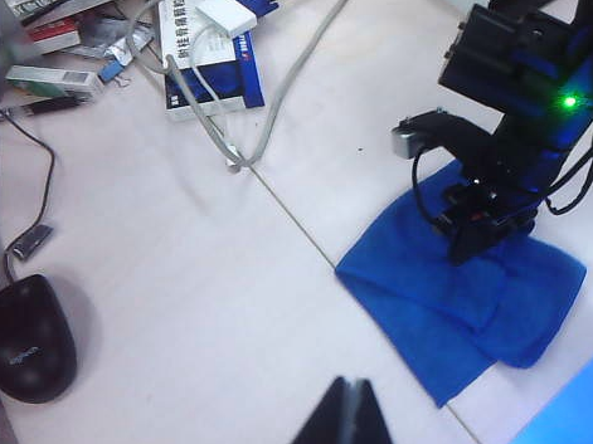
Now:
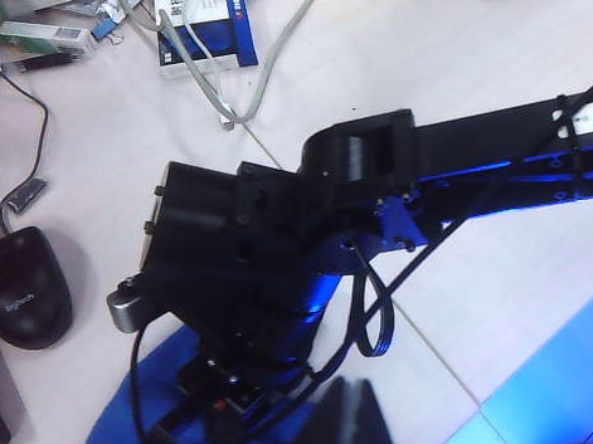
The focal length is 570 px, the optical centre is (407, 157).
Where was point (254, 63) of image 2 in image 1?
[261, 104]
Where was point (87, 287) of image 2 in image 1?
[91, 338]
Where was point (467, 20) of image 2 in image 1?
hidden
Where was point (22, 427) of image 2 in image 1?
out of view
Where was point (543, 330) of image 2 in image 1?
[557, 378]
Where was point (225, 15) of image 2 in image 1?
[232, 57]
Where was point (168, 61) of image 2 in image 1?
[174, 103]
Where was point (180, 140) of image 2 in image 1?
[186, 183]
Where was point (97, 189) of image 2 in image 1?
[103, 234]
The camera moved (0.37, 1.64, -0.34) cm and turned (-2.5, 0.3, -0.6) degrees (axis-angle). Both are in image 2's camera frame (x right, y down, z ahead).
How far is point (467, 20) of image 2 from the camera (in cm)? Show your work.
Same point in image 1: hidden, so can't triangulate
Depth ≈ 67.3 cm
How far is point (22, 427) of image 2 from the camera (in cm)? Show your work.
Same point in image 1: out of view, so can't triangulate
Depth ≈ 42.8 cm
